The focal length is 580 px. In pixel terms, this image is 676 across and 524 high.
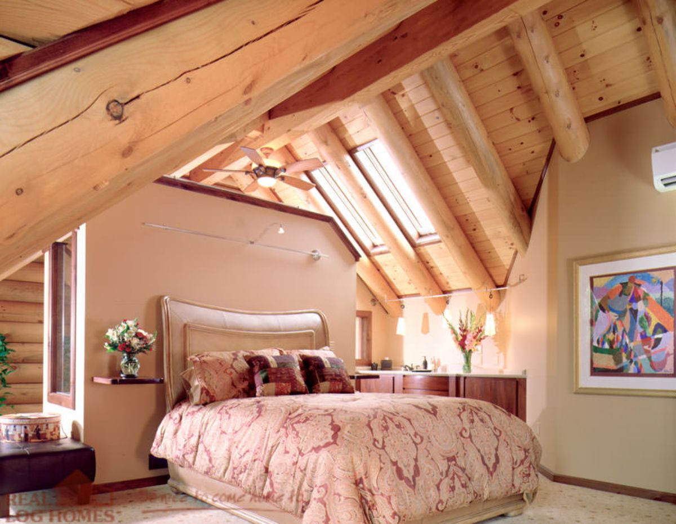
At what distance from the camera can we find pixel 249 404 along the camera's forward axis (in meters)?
3.56

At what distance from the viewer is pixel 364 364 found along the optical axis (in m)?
8.09

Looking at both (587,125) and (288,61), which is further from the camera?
(587,125)

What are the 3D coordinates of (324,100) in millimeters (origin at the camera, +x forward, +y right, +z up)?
(4602, -110, 1288)

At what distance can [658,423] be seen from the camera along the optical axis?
4102 millimetres

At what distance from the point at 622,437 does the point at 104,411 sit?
3789mm

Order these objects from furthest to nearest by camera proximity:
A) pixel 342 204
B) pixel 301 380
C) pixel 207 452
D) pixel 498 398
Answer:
pixel 342 204 > pixel 498 398 > pixel 301 380 > pixel 207 452

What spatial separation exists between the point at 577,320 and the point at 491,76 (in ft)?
6.93

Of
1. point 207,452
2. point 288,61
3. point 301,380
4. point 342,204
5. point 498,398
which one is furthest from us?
point 342,204

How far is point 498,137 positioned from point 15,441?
4480 millimetres

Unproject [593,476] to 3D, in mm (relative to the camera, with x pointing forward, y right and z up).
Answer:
(4434, 1964, -1648)

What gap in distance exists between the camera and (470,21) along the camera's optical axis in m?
3.67

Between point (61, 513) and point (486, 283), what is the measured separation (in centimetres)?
482

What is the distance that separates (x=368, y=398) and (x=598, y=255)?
2.26 metres

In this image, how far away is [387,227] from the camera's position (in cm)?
687

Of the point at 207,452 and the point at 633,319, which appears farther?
the point at 633,319

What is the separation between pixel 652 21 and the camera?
147 inches

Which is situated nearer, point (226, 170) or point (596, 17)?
point (596, 17)

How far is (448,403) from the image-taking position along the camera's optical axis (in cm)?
347

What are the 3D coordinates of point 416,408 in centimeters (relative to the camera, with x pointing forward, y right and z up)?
(327, 45, -83)

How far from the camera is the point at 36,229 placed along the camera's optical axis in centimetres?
97

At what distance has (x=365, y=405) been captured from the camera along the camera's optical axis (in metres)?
3.23

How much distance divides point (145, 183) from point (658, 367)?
3.91m
